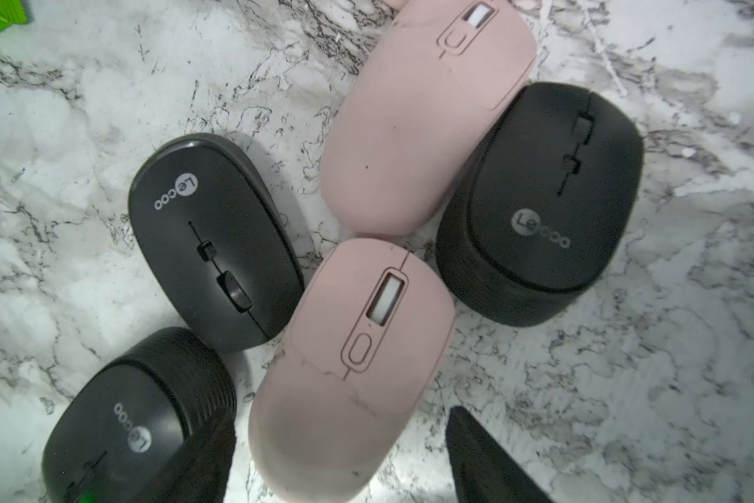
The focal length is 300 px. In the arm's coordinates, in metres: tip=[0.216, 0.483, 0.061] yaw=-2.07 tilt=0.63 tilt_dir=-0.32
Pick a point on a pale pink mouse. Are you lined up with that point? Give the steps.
Pale pink mouse: pixel (352, 369)
Where the gripper would land, going straight down: (348, 425)
Error right in the image: about 0.001 m
Error up in the image: about 0.017 m
Image right, in the arm's axes = (cos(yaw), sin(yaw)) = (cos(-2.07), sin(-2.07)) = (-0.479, -0.878)
Image up, in the arm's axes = (-sin(yaw), cos(yaw)) = (0.878, -0.479)
Move = error right * image right + error up * image up = 0.001 * (-0.479, -0.878) + 0.017 * (0.878, -0.479) = (0.014, -0.009) m
New position = tip + move = (0.216, 0.483) + (0.014, -0.009) = (0.230, 0.474) m
Length of the move = sqrt(0.014^2 + (-0.009)^2) = 0.017 m
Lined up (within 0.02 m)? 0.017 < 0.02, so yes
